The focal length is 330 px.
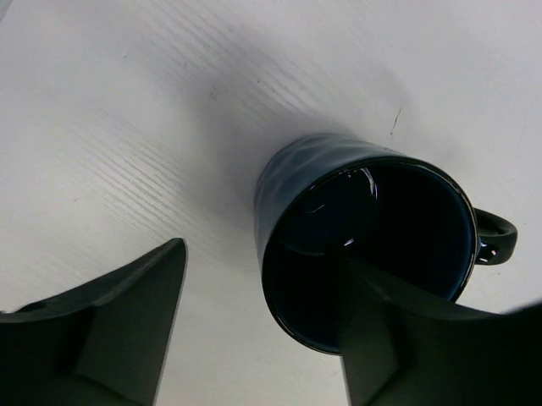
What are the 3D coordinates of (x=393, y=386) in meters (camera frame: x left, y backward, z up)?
(-0.028, -0.072, -0.039)

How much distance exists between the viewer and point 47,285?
0.676 ft

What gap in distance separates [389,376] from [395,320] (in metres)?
0.014

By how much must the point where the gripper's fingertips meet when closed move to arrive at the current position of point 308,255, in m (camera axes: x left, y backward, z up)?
(-0.031, -0.059, -0.013)

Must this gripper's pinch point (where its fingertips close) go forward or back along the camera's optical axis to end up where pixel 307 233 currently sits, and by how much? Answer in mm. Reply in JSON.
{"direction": "forward", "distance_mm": 58}

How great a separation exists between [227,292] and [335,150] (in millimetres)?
125

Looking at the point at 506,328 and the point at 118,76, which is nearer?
the point at 506,328

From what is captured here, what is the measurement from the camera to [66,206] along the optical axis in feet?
0.626

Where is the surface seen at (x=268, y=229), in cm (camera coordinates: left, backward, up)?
(0.0, -12.4, -0.8)

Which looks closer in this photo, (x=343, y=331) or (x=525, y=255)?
(x=343, y=331)

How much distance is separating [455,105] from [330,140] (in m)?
0.084

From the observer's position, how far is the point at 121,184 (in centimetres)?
19.0

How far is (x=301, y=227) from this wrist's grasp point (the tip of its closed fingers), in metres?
0.062

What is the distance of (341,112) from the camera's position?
0.191 m

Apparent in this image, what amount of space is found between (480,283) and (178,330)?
225 millimetres

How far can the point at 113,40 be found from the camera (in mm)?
165

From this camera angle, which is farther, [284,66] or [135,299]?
[284,66]

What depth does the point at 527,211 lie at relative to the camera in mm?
229

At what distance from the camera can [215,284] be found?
22.0 centimetres

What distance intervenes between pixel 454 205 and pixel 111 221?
0.181 m

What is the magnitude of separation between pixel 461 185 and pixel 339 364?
16.0 cm

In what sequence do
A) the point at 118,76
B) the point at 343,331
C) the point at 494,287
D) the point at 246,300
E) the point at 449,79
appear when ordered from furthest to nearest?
1. the point at 494,287
2. the point at 246,300
3. the point at 449,79
4. the point at 118,76
5. the point at 343,331

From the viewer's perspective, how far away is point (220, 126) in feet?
0.609

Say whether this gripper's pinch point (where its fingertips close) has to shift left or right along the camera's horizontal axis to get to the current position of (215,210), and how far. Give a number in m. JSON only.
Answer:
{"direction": "left", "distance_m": 0.026}

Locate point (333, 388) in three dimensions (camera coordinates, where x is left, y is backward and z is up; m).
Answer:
(-0.053, -0.266, -0.146)

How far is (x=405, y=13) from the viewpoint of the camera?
17.7cm

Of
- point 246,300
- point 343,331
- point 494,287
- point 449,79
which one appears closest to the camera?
point 343,331
